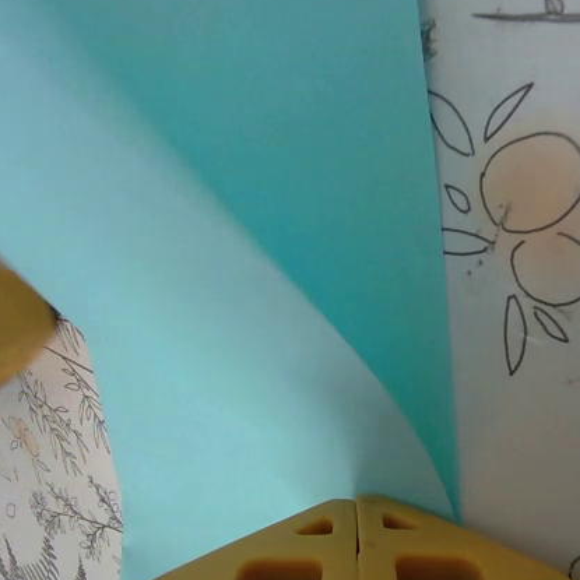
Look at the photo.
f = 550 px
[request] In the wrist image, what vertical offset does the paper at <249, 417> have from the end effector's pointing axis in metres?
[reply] up: 0.012 m
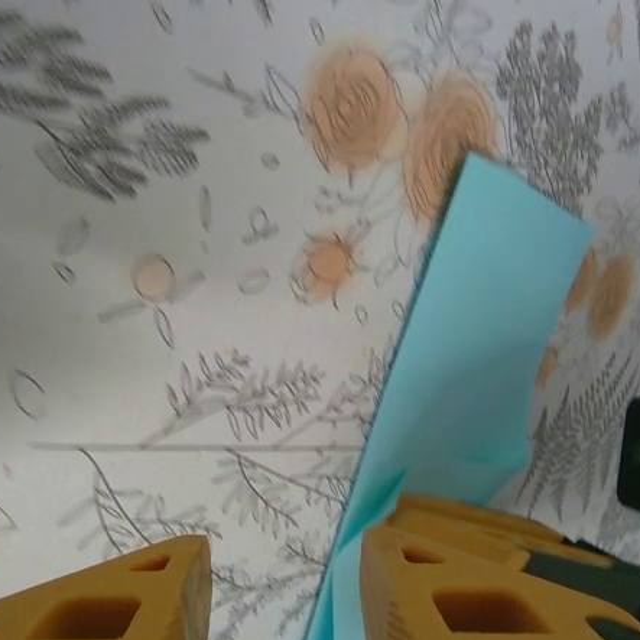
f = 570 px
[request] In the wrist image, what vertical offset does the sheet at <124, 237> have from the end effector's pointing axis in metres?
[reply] up: 0.043 m
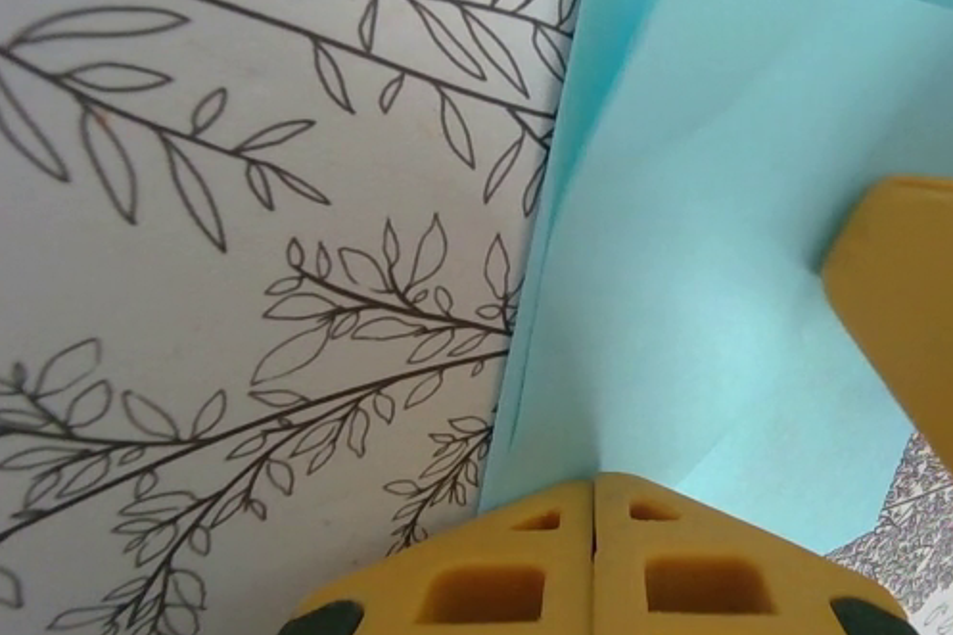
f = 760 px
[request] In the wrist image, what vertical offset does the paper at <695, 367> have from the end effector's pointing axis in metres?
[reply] up: 0.016 m
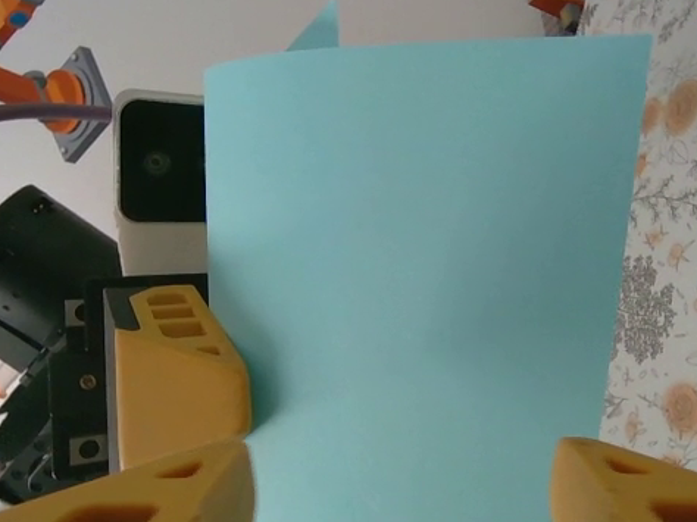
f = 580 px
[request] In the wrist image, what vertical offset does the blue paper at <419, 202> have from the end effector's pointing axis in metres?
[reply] up: 0.032 m
